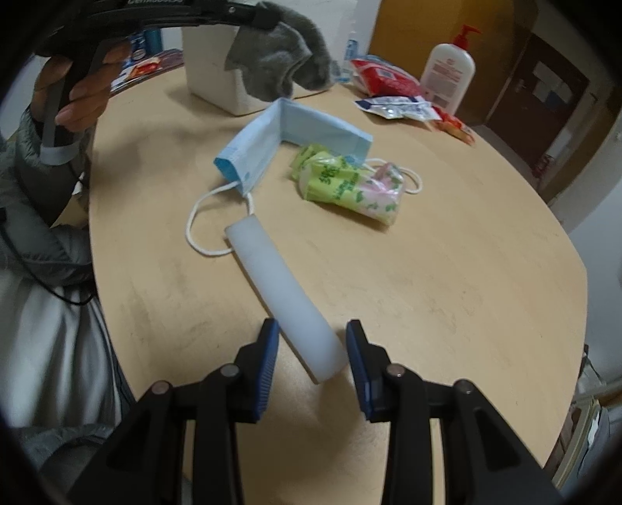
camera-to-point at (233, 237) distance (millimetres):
147
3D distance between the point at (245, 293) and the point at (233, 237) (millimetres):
37
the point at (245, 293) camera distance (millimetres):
136
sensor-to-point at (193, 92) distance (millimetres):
261
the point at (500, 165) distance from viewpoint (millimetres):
285
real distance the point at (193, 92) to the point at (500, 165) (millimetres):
515
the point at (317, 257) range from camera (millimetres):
154
